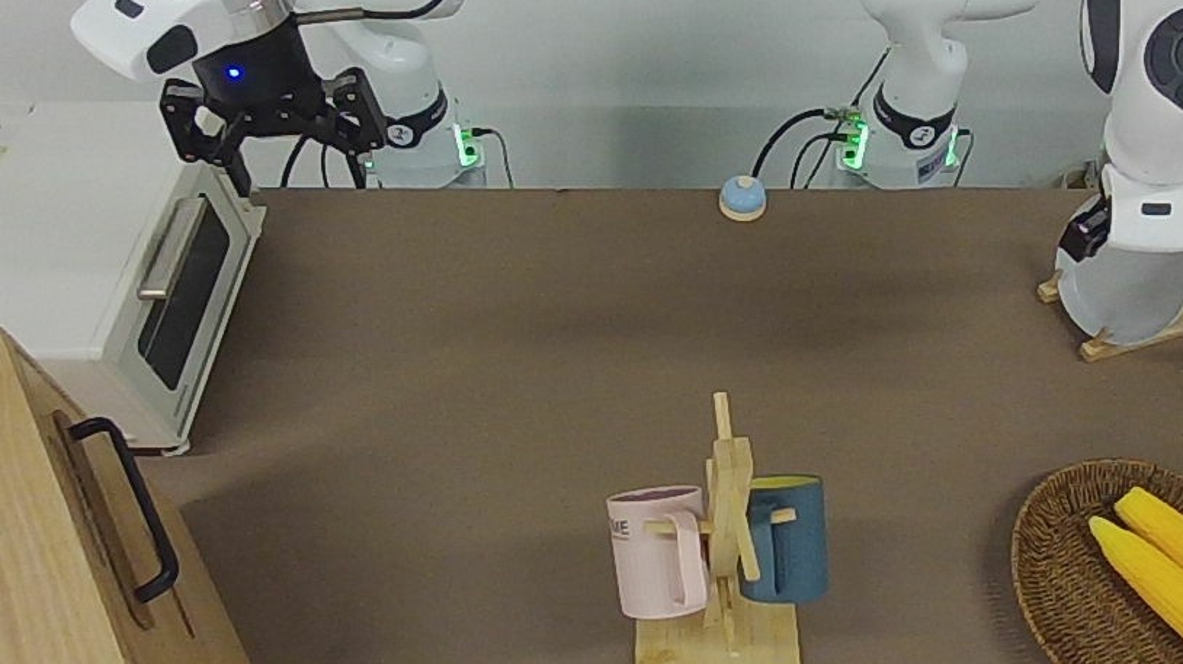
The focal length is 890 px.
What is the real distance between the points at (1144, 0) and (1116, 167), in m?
0.139
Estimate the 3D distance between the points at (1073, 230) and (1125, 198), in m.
0.110
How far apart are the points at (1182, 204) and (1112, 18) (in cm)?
16.5
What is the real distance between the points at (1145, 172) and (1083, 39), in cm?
12.0
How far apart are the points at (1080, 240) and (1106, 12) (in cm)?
23.8
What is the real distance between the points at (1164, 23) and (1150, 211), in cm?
16.9
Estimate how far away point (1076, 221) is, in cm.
83.6
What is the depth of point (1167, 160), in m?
0.670
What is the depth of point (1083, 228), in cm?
83.4
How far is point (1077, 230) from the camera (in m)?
0.838
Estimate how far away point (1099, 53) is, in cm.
67.7
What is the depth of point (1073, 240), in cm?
85.7
